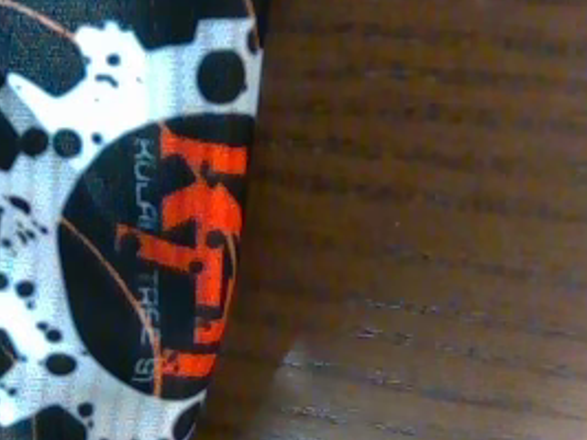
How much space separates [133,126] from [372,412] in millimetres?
43

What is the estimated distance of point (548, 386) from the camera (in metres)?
0.080

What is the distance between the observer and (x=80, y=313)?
65 mm

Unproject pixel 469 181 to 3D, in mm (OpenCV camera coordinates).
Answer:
(16, -3, 73)

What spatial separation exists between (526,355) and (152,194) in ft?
0.140

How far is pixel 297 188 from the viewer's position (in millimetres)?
74

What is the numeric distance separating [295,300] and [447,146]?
0.071 feet

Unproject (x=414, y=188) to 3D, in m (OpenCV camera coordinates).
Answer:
(0.011, -0.003, 0.074)

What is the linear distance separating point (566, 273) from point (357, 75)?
28 millimetres

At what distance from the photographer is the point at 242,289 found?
79mm

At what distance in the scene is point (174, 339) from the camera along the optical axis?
6.8 centimetres

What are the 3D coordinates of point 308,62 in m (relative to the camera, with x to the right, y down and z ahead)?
(0.001, -0.015, 0.070)

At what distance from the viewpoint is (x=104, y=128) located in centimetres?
6.2

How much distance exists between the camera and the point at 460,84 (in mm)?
70

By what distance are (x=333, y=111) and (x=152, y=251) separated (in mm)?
22

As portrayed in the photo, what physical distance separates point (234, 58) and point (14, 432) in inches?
1.63

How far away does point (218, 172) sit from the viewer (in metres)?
0.065

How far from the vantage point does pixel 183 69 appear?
62mm
